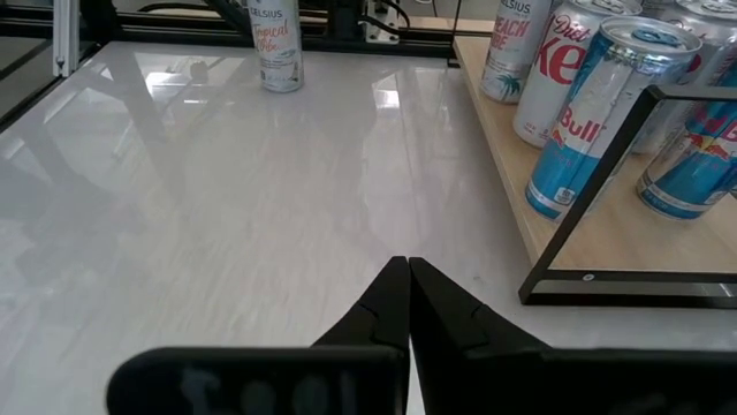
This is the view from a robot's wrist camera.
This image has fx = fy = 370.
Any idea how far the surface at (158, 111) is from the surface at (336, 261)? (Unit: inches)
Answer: It's about 12.2 inches.
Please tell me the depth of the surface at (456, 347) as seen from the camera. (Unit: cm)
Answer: About 6.1 centimetres.
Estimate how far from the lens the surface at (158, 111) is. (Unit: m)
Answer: Approximately 0.442 metres.
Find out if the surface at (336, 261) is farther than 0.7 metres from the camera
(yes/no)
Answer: No
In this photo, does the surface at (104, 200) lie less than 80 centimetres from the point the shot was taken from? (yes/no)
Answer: Yes
